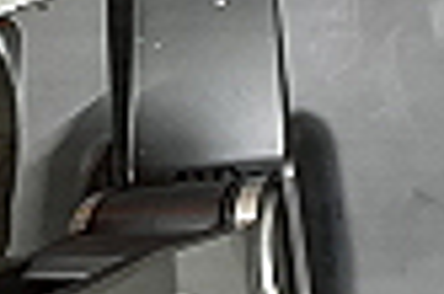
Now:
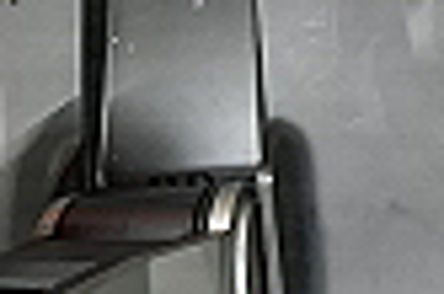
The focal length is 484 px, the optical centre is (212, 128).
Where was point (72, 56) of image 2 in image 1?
[101, 55]
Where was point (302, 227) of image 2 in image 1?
[326, 220]
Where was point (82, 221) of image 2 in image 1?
[114, 216]
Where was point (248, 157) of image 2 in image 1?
[273, 151]
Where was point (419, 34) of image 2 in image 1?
out of view
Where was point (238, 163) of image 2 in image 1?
[263, 156]
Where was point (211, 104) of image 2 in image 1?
[236, 99]
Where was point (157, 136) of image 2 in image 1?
[185, 132]
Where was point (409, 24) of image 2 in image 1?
[433, 17]
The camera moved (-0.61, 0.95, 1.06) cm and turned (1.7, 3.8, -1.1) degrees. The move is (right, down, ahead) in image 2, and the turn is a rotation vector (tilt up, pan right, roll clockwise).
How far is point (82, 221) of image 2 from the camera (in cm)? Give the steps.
In image 1: (114, 216)
Lens distortion: small
Corrected for the turn = (114, 216) rotated by (-1.7, -3.8, 1.1) degrees = (78, 230)
Disparity in y = 230 − 221 = 9 px, too small to triangulate
Depth ≈ 35.7 cm
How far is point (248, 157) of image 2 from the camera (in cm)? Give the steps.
In image 1: (273, 151)
Lens distortion: small
Corrected for the turn = (273, 151) rotated by (-1.7, -3.8, 1.1) degrees = (240, 166)
Disparity in y = 166 − 157 = 9 px, too small to triangulate
Depth ≈ 45.2 cm
